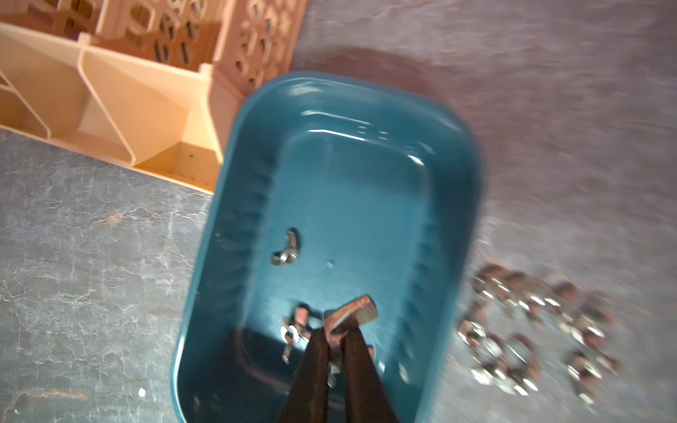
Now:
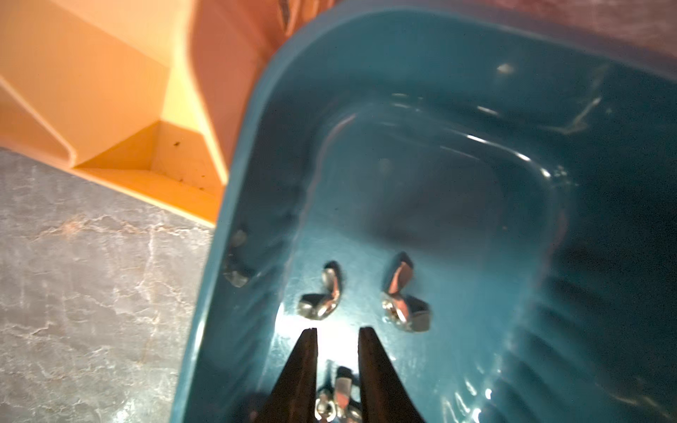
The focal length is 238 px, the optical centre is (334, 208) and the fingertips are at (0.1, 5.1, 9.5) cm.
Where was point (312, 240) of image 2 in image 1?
[279, 212]
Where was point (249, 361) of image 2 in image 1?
[234, 302]
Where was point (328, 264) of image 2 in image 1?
[290, 229]
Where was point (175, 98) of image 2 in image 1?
[192, 128]
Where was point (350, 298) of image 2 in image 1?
[305, 251]
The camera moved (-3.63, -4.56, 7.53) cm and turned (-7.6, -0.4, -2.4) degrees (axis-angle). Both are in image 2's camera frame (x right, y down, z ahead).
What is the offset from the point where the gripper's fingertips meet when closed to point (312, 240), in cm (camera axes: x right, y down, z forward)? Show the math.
Same point in image 1: (279, 212)
Lens distortion: small
Corrected for the turn = (279, 212) rotated by (7.6, 0.4, 2.4) degrees = (281, 178)
Disparity in y = 178 - 240 = -62 px
Pixels from centre = 178 - 208 = -30 px
Depth = (focal length × move down - pixels from centre × move ahead) / disparity = (238 × (-4.56) - (-30) × 7.53) / (-62) = (-1085.28 - (-225.9)) / (-62) = -859.38 / (-62) = 13.9 cm
Right of the camera = (x - centre x) × depth / focal length = (312 - 334) × 13.9 / 238 = -1.3 cm
Down from the camera = (y - centre y) × depth / focal length = (240 - 208) × 13.9 / 238 = 1.9 cm
From the fingertips = (right, down, depth) - fingertips = (-1.3, 1.9, 13.9) - (0.1, 5.1, 9.5) = (-1.4, -3.2, 4.4) cm
Is that point where the fingertips would close? no
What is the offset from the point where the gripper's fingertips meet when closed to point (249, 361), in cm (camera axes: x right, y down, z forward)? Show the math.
Same point in image 1: (234, 302)
Lens distortion: small
Corrected for the turn = (234, 302) rotated by (7.6, 0.4, 2.4) degrees = (237, 263)
Disparity in y = 263 - 361 = -98 px
Pixels from centre = 263 - 208 = 55 px
Depth = (focal length × move down - pixels from centre × move ahead) / disparity = (238 × (-4.56) - 55 × 7.53) / (-98) = (-1085.28 - 414.15) / (-98) = -1499.43 / (-98) = 15.3 cm
Right of the camera ≈ -5.5 cm
Down from the camera ≈ 9.2 cm
From the fingertips = (right, down, depth) - fingertips = (-5.5, 9.2, 15.3) - (0.1, 5.1, 9.5) = (-5.6, 4.1, 5.8) cm
Is that point where the fingertips would close? no
